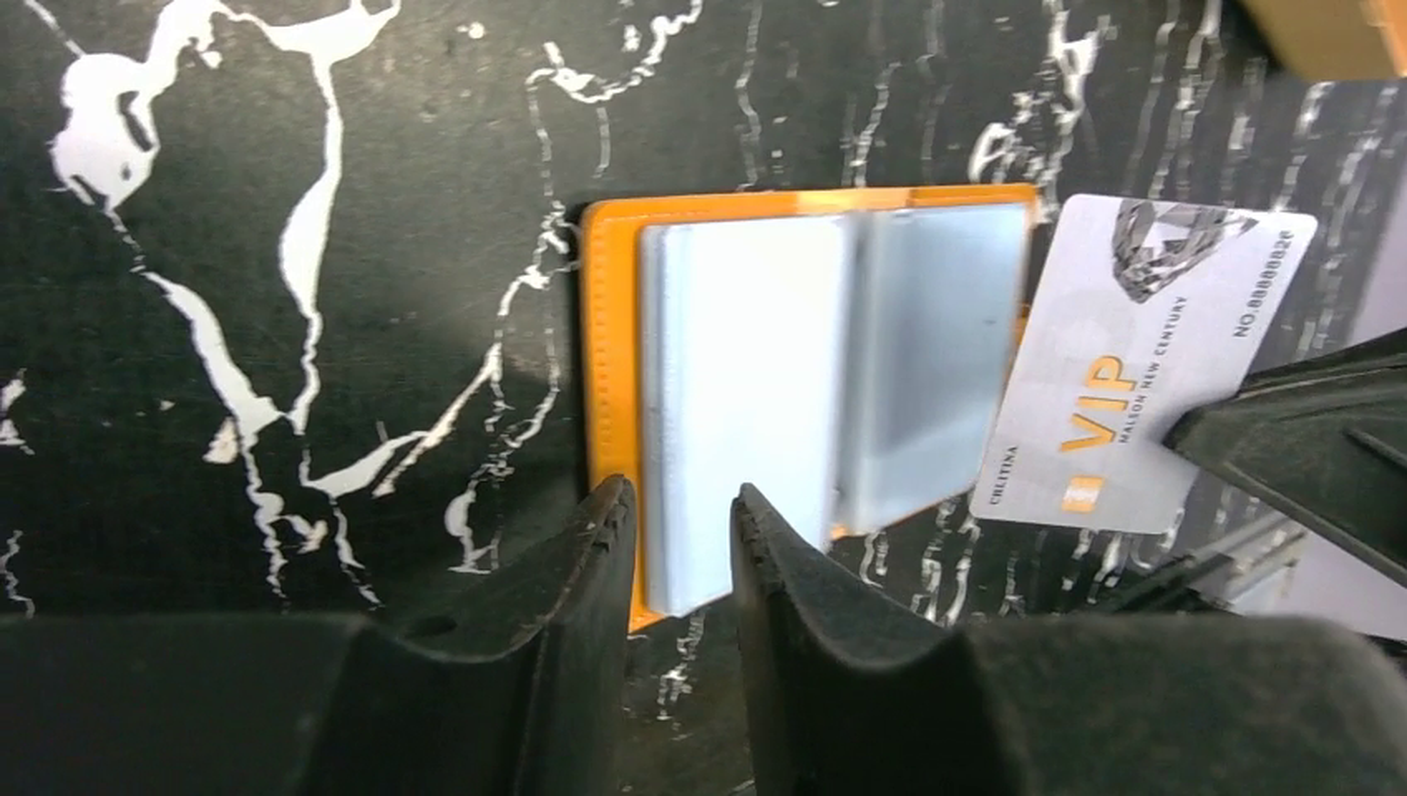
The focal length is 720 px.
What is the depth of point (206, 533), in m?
0.121
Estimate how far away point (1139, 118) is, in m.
0.270
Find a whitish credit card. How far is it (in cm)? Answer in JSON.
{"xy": [1165, 281], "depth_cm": 15.8}
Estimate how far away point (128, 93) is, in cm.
10.0
